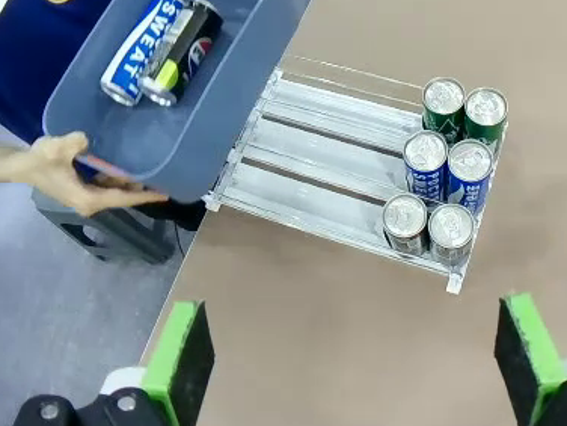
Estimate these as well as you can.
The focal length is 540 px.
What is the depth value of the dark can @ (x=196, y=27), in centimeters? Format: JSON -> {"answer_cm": 63}
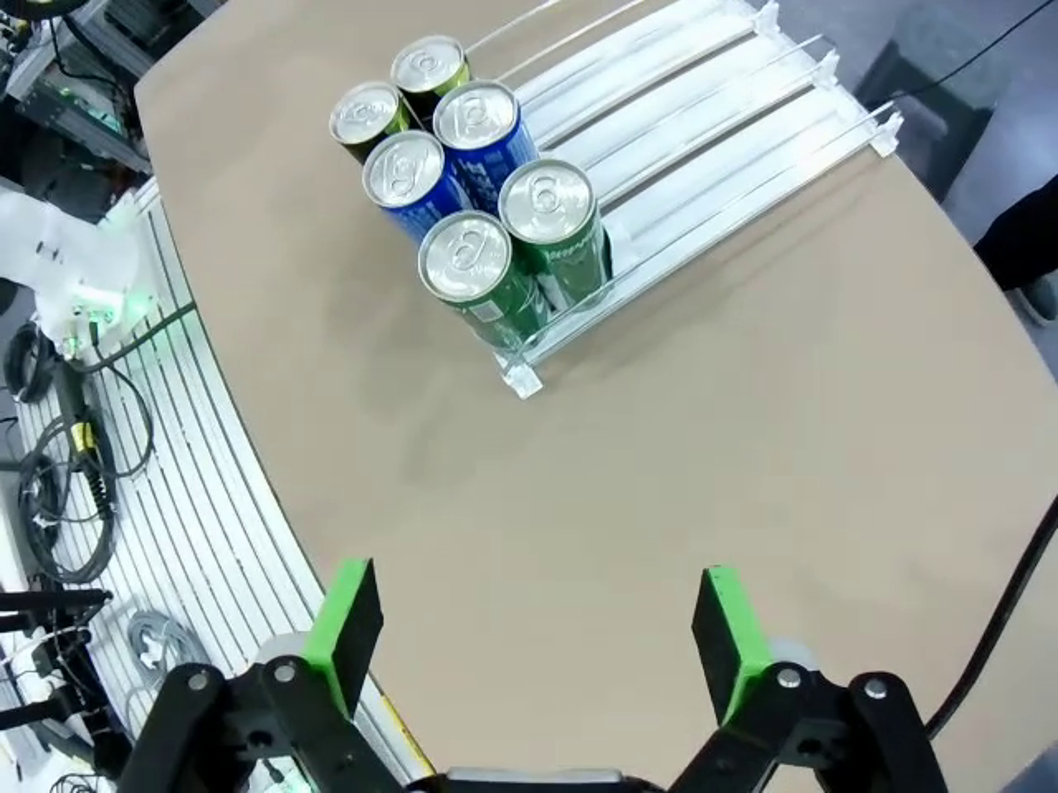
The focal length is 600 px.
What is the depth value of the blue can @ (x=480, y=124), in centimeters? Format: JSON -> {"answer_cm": 32}
